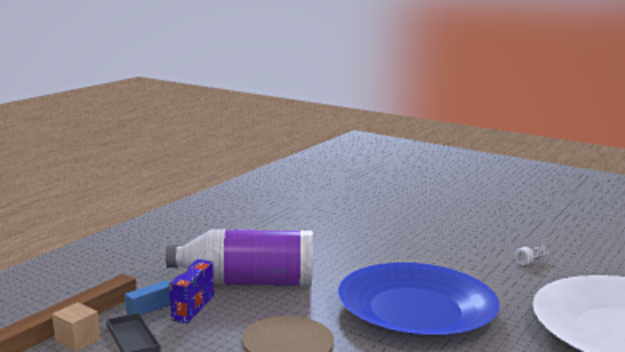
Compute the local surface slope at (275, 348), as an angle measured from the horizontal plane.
0°

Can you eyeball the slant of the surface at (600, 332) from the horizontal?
0°

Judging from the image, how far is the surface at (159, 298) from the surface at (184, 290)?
6 centimeters

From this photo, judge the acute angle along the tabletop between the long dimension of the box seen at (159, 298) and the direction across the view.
45°

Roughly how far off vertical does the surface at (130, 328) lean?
88°

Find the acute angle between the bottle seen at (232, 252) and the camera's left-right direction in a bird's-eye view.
3°

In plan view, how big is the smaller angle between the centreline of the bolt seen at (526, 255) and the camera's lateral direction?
35°

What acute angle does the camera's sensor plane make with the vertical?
17°

